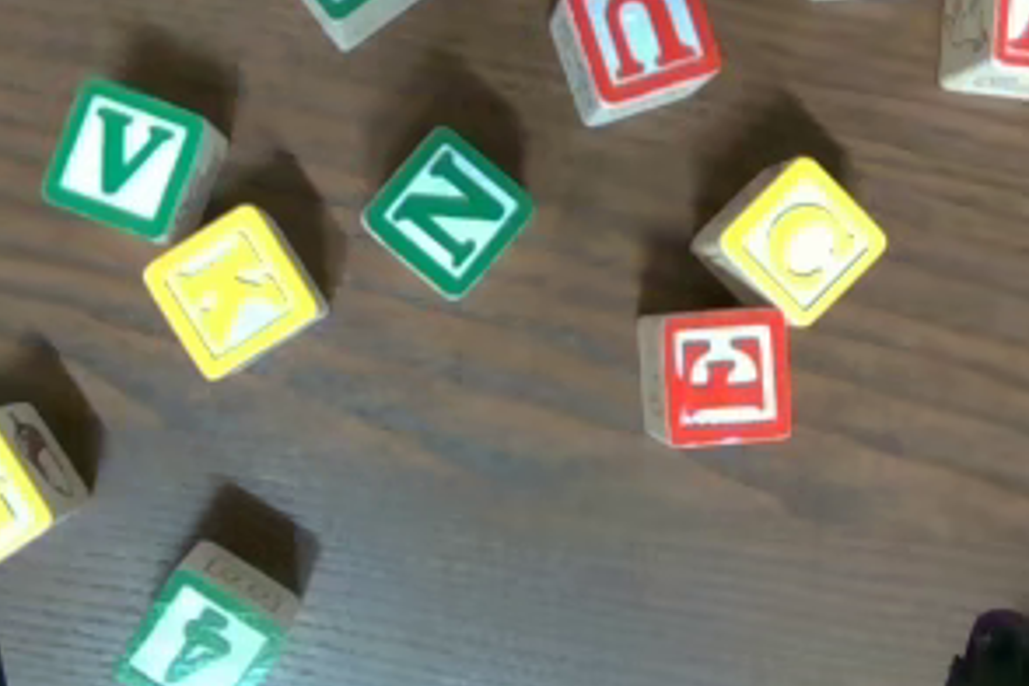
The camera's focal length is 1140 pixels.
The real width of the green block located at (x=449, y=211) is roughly 1 inch.
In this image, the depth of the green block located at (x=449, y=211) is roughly 10 inches.
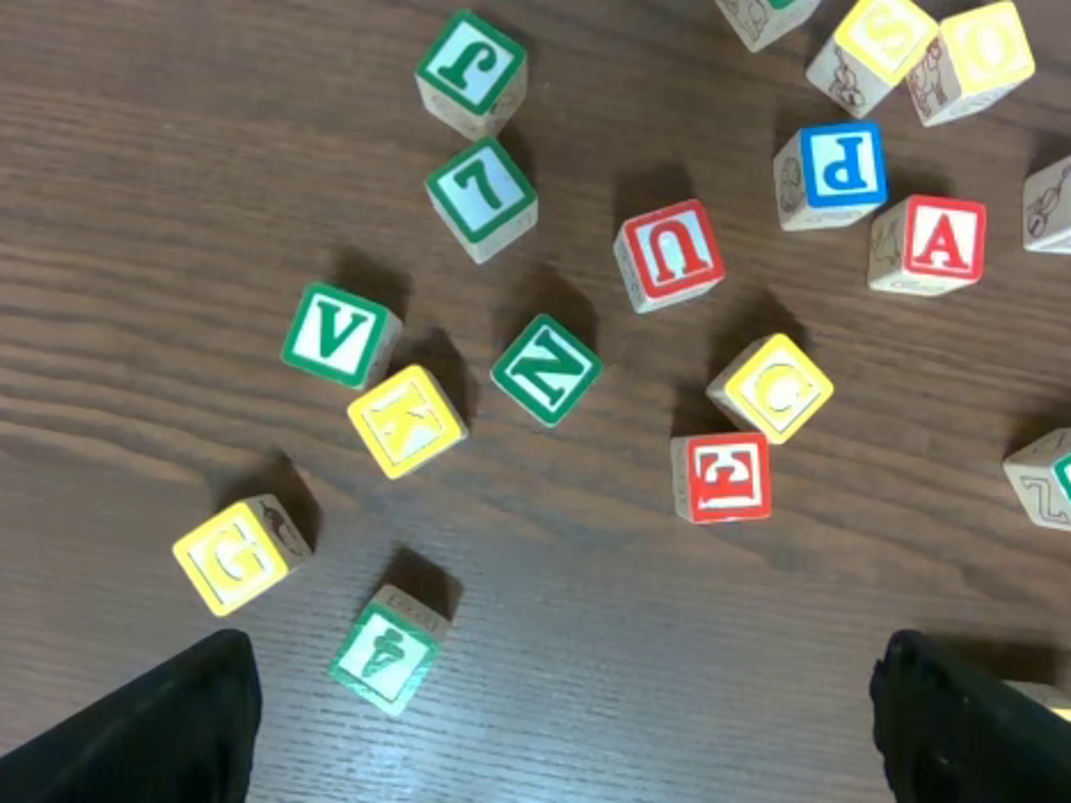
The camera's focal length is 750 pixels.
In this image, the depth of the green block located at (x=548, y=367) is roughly 10 inches.
